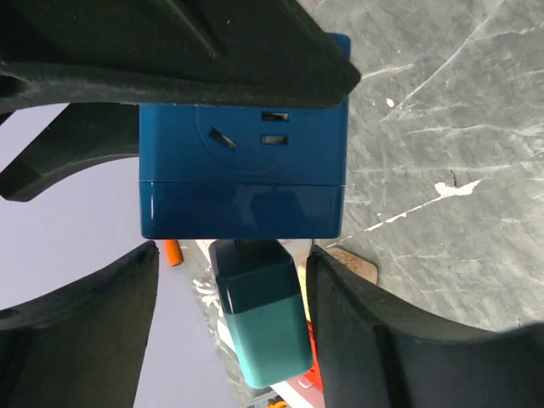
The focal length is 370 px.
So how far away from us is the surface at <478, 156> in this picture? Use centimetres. 26 centimetres.
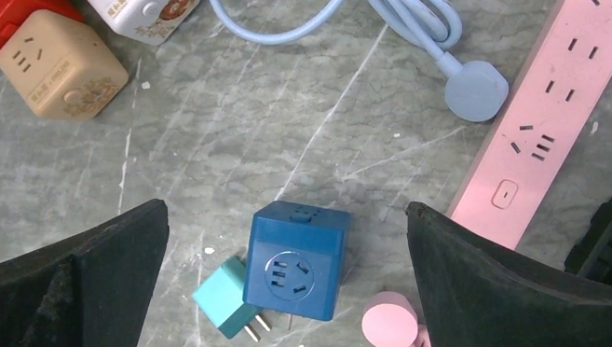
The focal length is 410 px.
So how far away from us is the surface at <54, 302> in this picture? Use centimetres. 8 centimetres.
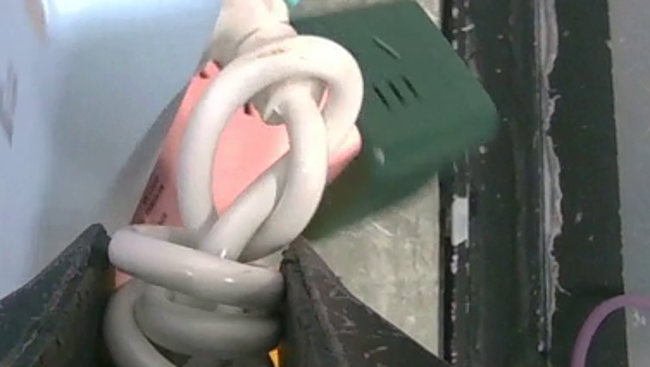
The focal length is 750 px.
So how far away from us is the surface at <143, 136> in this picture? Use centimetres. 13 centimetres.
